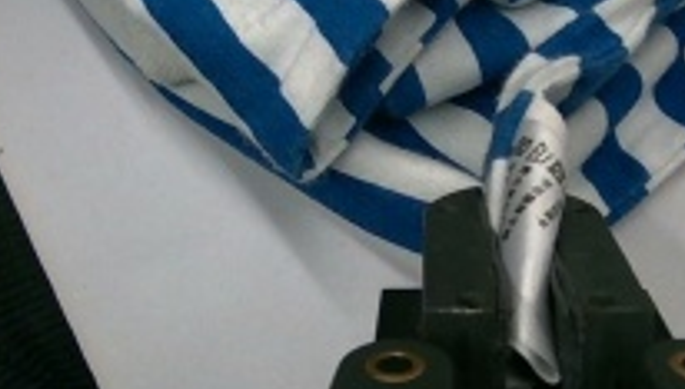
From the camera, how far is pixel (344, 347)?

11.3 centimeters

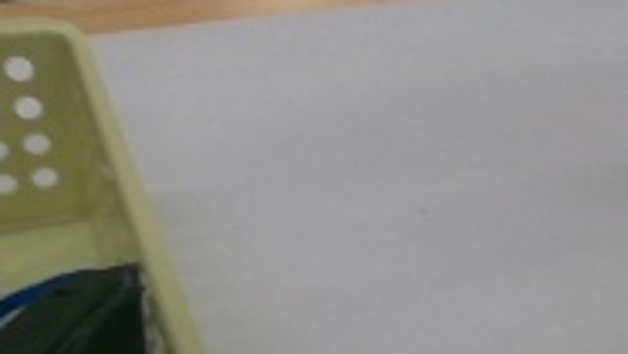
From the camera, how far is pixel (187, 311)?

16.8 centimeters

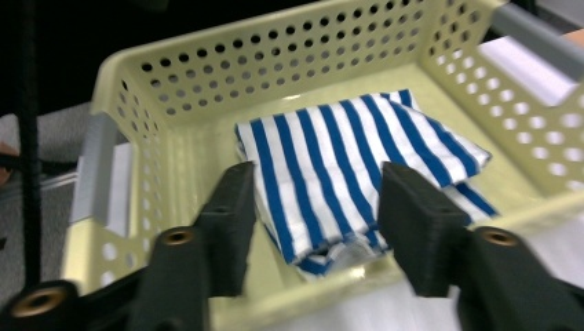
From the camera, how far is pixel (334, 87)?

29.9 centimeters

